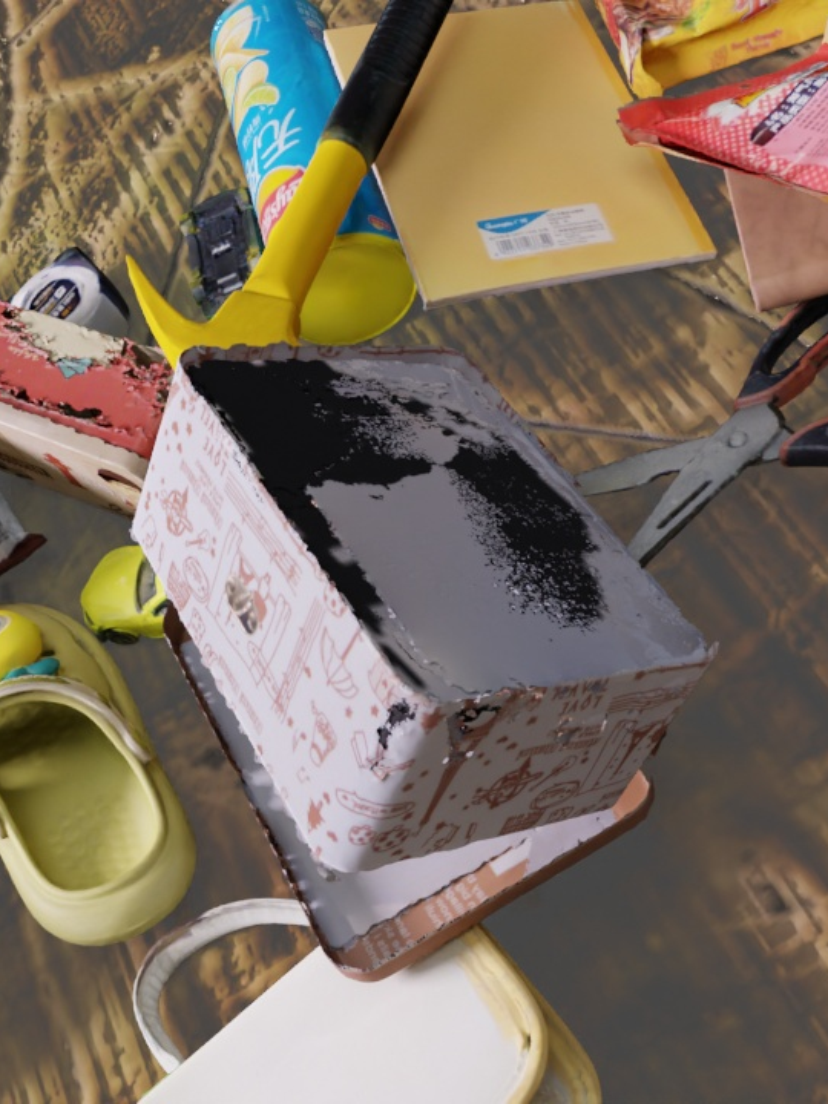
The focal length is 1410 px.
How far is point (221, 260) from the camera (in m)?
0.735
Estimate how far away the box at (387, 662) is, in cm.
51.1
